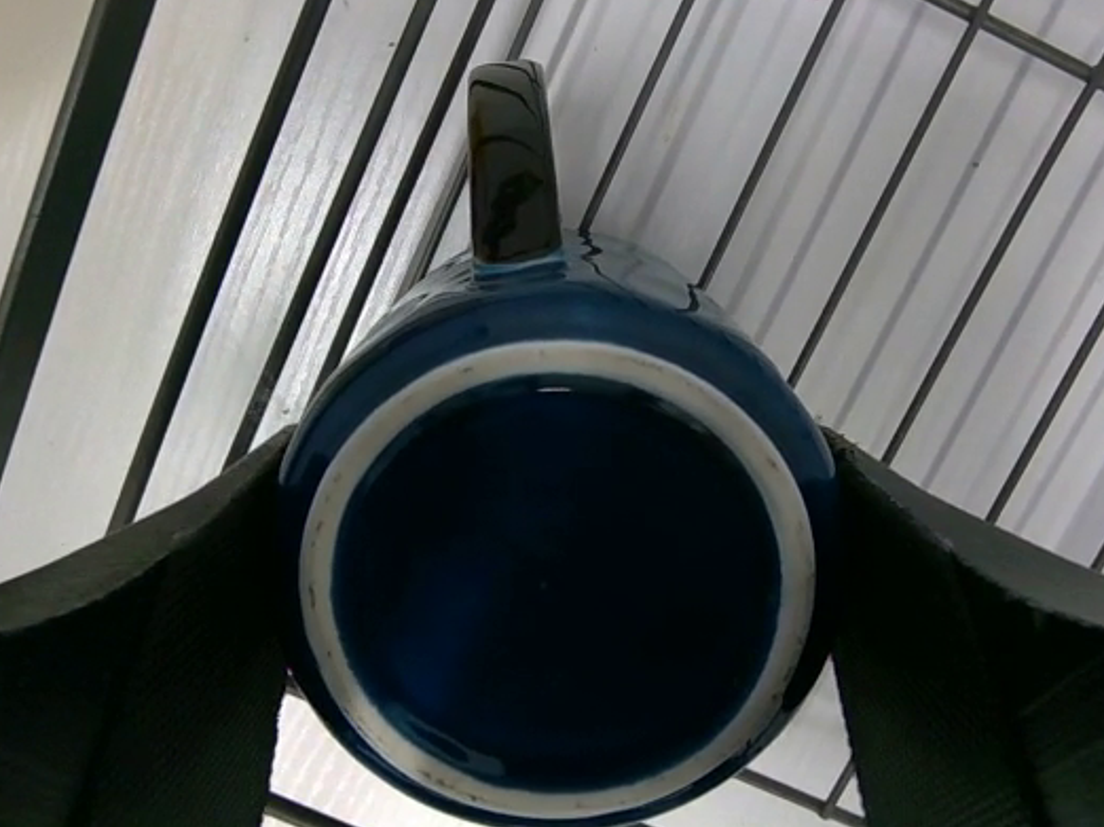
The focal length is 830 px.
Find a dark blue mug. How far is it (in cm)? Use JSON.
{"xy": [561, 534], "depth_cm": 10.0}
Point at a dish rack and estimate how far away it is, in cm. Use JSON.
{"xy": [965, 189], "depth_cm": 20.6}
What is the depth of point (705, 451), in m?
0.10
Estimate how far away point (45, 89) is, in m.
0.20
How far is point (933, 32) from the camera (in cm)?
20.0
